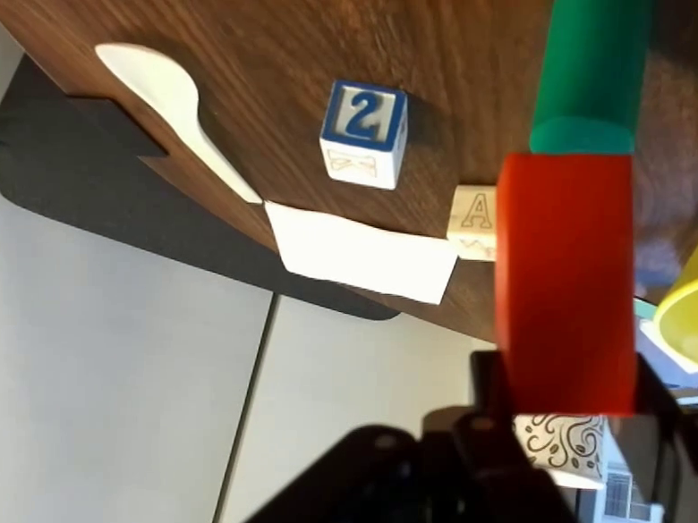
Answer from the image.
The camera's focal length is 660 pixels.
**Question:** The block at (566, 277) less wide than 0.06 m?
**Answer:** yes

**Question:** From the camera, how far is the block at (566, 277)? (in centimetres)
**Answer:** 15.1

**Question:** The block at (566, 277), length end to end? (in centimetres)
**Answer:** 6.0

